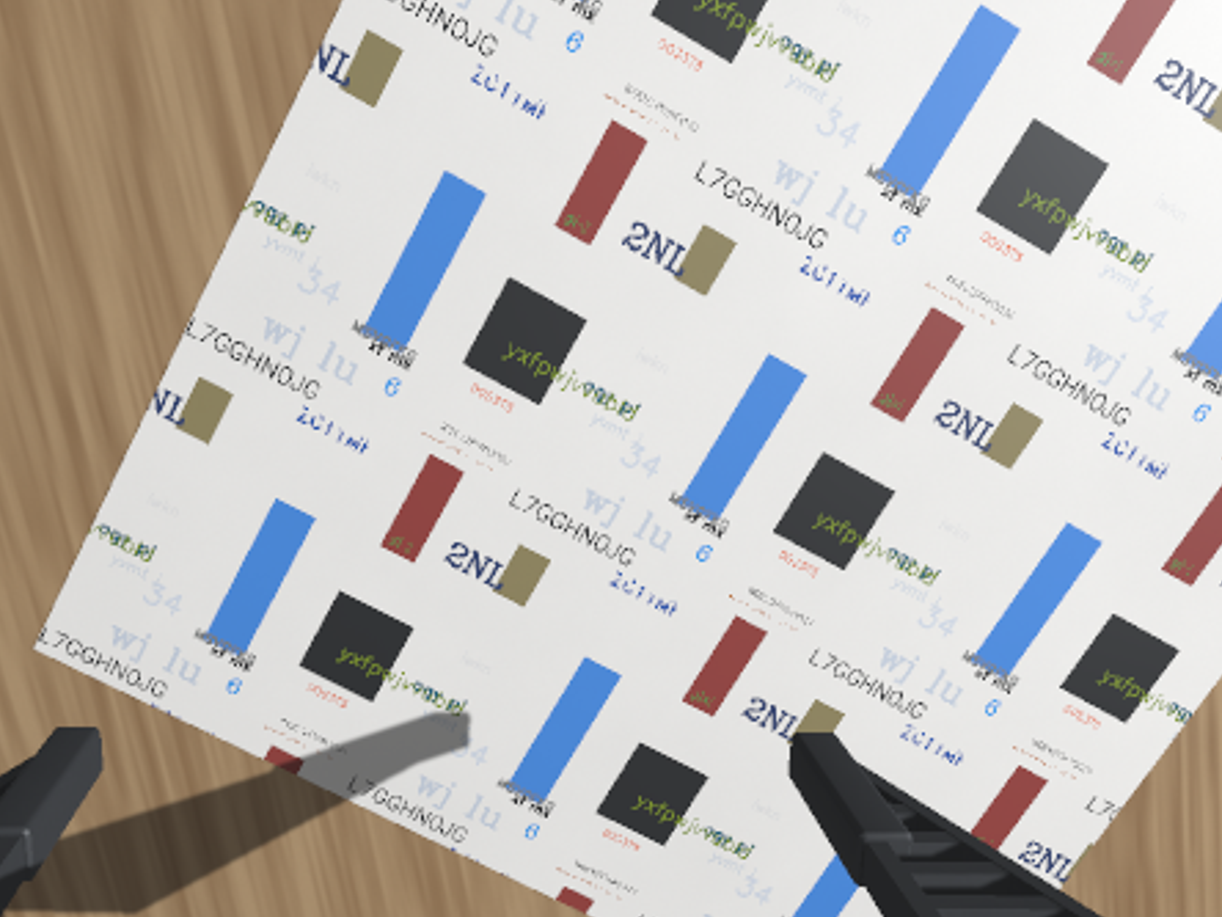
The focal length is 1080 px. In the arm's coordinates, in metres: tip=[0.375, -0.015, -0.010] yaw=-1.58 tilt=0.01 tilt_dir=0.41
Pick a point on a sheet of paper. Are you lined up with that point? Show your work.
Sheet of paper: pixel (840, 337)
Where the gripper would land: (449, 635)
Offset right in the image ≈ 0.071 m
Offset up in the image ≈ 0.059 m
Image right, in the arm's axes = (cos(yaw), sin(yaw)) = (cos(-1.58), sin(-1.58)) = (-0.009, -1.000)
Image up, in the arm's axes = (-sin(yaw), cos(yaw)) = (1.000, -0.009)
Move = offset right × image right + offset up × image up = 0.071 × (-0.009, -1.000) + 0.059 × (1.000, -0.009) = (0.058, -0.072) m
New position = tip + move = (0.375, -0.015) + (0.058, -0.072) = (0.433, -0.087) m
Distance to move = √(0.058² + (-0.072)²) = 0.092 m
Lined up (within 0.02 m)? 0.092 ≥ 0.02, so no
